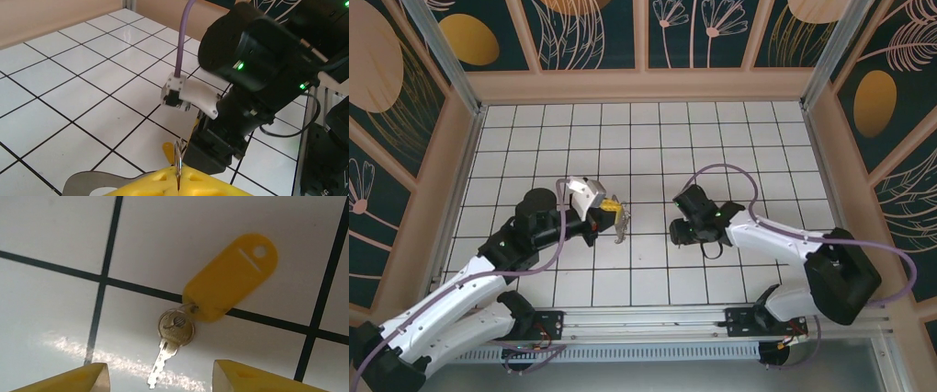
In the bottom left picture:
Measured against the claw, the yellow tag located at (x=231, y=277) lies right.
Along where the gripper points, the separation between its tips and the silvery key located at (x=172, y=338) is 38 mm.
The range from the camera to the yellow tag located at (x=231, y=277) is 127 mm.
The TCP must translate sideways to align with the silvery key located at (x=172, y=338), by 7 mm to the right.
